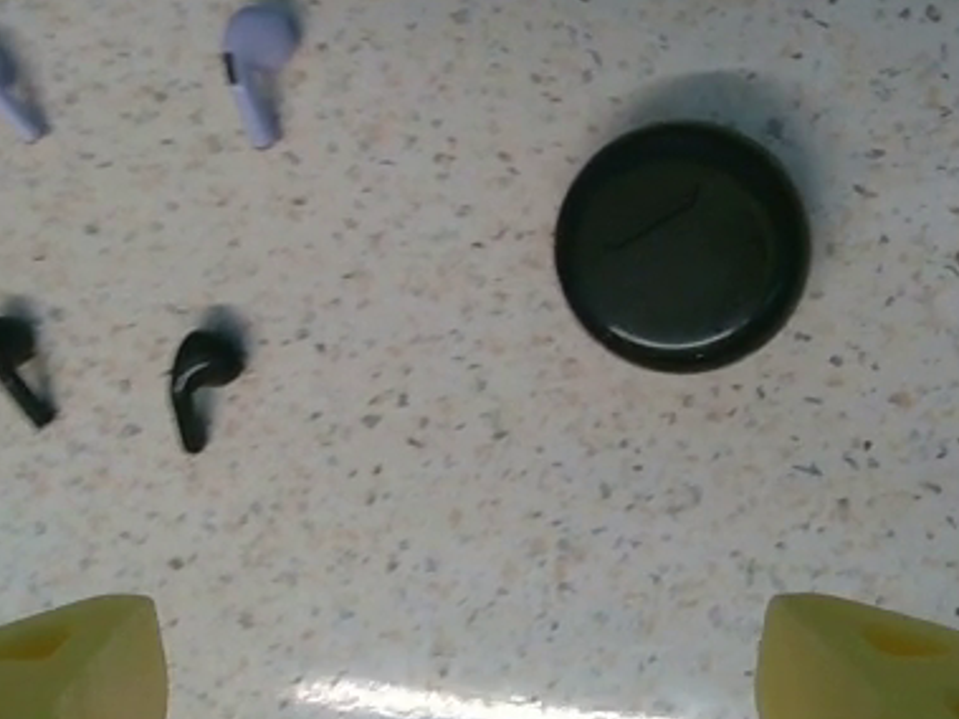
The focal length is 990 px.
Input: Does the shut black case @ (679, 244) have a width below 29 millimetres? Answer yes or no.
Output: no
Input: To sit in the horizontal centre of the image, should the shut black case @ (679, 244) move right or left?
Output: left
